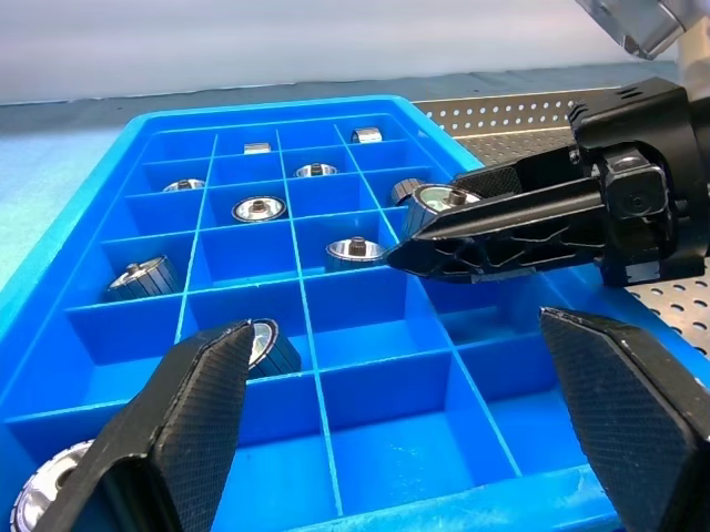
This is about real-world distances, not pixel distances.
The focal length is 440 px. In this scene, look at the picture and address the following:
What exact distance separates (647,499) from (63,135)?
0.658m

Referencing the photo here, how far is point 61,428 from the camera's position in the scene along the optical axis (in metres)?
0.148

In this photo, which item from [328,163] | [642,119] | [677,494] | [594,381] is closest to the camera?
[677,494]

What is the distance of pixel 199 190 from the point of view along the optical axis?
0.295 metres

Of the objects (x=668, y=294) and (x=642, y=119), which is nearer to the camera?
(x=642, y=119)

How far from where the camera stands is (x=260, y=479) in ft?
0.558

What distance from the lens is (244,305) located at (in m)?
0.214

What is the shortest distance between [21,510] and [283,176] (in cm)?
24.1

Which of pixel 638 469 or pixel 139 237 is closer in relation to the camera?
pixel 638 469

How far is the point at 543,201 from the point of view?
14.1 cm

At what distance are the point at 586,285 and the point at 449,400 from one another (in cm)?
7.2

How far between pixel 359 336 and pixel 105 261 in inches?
5.71

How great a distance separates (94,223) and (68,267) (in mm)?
45

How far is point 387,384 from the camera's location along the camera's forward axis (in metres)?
0.179

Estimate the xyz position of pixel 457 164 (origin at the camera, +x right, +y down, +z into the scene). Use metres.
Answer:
(0.064, -0.067, 0.276)

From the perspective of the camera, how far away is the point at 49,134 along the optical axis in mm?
543

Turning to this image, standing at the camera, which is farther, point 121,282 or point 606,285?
point 121,282

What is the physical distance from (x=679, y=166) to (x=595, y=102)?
33 mm

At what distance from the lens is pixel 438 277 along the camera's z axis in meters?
0.173

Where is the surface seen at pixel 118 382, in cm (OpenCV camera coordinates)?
(-11.0, 5.2, 20.0)

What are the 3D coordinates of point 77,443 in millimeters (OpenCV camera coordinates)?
(-93, 58, 143)

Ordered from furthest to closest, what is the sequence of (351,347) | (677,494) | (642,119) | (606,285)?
(351,347)
(606,285)
(642,119)
(677,494)

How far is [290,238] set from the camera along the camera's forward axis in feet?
0.878
